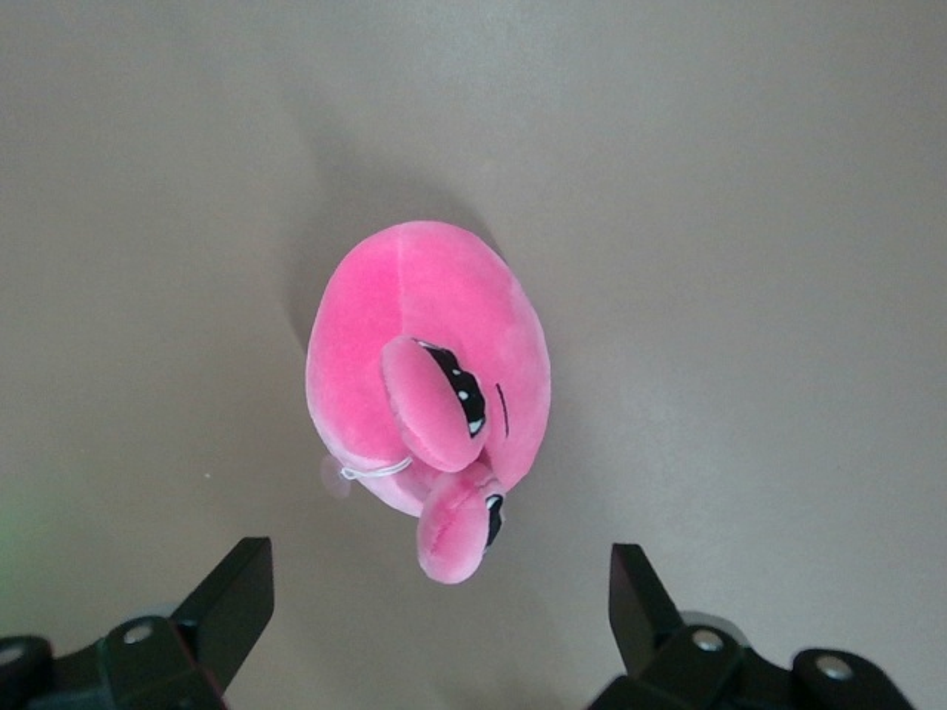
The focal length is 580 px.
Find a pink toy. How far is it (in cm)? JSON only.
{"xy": [429, 361], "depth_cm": 25.6}
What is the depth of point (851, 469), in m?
0.45
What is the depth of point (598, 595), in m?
0.49
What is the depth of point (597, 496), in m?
0.46
